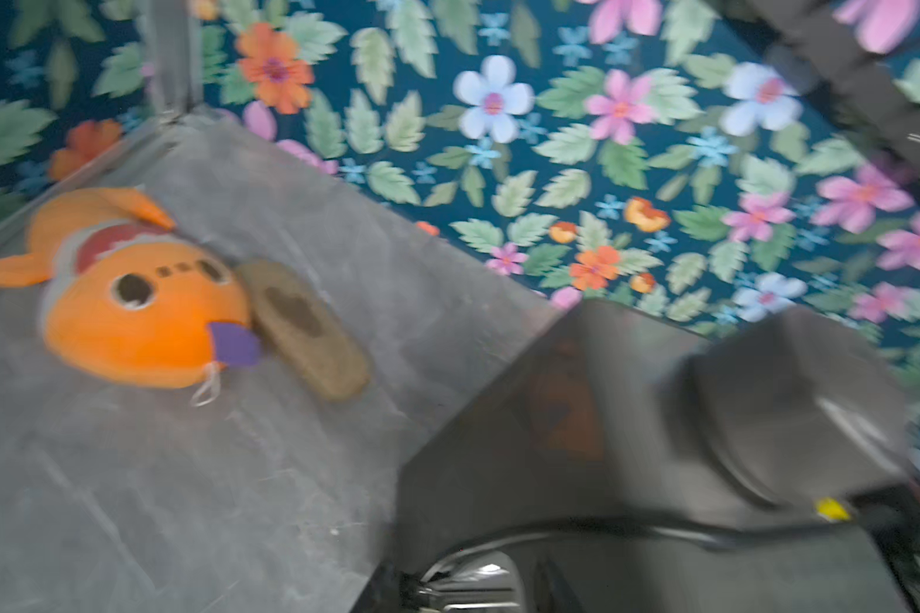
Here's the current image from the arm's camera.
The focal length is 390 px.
### Distance of the orange plush fish at (143,305) from the lens?
25.8 cm

### The orange plush fish at (143,305) — how long is it?
18.0 cm

